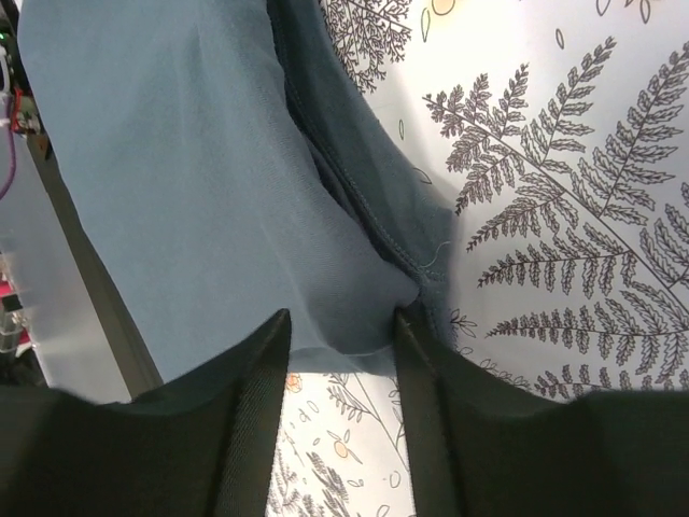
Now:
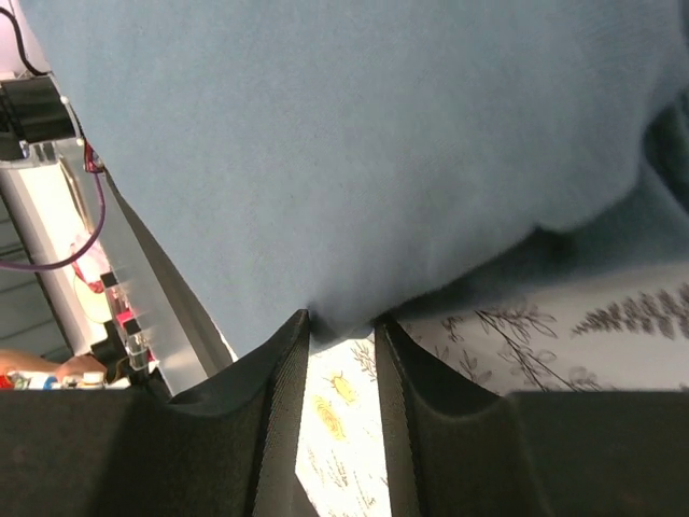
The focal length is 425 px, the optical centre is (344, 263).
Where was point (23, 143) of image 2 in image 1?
out of view
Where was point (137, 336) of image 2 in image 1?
[15, 314]
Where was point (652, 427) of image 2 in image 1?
on the gripper
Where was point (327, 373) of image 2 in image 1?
hidden
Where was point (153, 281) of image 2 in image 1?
[61, 257]
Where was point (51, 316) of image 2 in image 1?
out of view
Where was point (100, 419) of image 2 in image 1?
on the gripper
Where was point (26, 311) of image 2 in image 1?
out of view
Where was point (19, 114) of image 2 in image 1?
out of view
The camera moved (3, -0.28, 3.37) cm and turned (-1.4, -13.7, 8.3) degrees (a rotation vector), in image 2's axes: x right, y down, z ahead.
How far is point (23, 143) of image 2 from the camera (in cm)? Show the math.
In image 1: out of view, so can't triangulate
Depth by eye ≈ 42.0 cm
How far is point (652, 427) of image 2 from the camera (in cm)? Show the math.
In image 1: it moves with the camera, so can't triangulate
Depth by eye ≈ 3.2 cm
